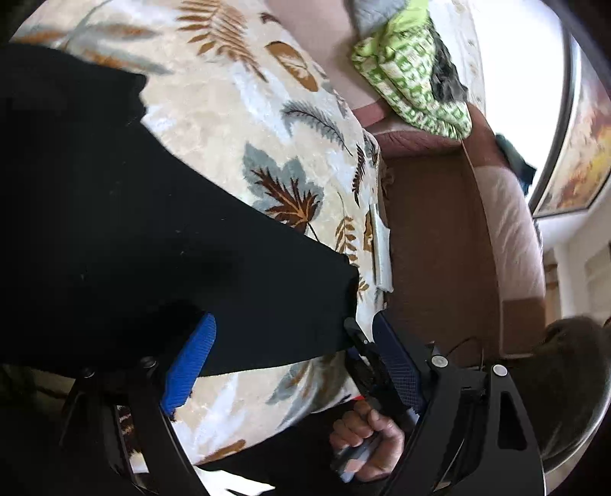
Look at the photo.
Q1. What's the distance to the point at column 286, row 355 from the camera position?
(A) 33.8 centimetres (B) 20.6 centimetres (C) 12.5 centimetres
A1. B

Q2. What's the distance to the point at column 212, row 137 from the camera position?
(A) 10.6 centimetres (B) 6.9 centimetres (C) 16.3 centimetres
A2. C

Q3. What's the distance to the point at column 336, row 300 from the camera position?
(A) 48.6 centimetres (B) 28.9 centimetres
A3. B

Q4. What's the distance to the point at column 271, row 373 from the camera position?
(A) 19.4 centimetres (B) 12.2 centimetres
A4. A

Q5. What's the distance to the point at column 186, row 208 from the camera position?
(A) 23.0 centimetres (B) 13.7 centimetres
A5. B

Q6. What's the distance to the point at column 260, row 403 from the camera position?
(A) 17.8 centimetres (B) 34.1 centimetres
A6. A

